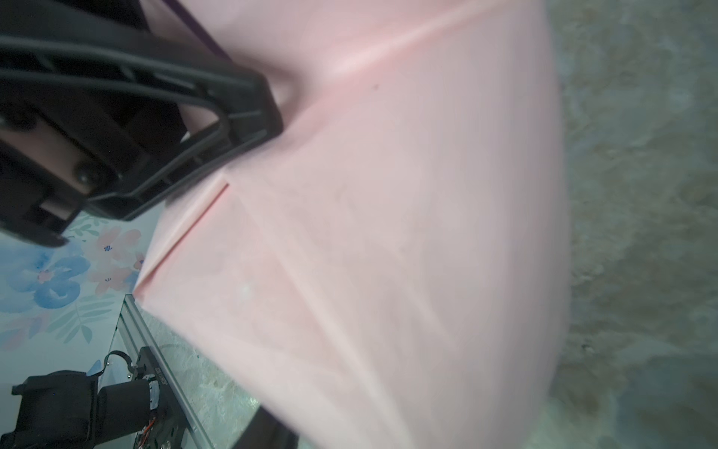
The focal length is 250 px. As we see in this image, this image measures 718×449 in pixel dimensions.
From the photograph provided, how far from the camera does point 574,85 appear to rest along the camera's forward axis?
14.0 centimetres

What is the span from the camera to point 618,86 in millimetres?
129

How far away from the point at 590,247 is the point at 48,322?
2.670 feet

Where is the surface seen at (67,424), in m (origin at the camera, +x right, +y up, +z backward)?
(-0.307, -0.213, -0.283)

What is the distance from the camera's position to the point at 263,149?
0.070 m

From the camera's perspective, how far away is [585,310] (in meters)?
0.121

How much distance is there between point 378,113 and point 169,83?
51 mm

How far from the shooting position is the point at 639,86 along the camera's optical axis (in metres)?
0.124

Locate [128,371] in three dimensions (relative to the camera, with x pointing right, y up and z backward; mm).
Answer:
(-357, -234, -426)

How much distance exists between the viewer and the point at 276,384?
0.070m

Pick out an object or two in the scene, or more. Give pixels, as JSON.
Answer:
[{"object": "paper", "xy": [388, 233]}]

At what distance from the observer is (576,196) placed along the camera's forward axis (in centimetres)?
13.1

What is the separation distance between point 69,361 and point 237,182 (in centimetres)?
76.9

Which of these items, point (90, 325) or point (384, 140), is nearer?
point (384, 140)

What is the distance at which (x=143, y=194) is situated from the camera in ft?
0.288

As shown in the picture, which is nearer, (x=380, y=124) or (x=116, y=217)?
(x=380, y=124)

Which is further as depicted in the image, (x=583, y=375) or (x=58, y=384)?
(x=58, y=384)

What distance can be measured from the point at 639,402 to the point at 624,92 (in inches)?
5.30
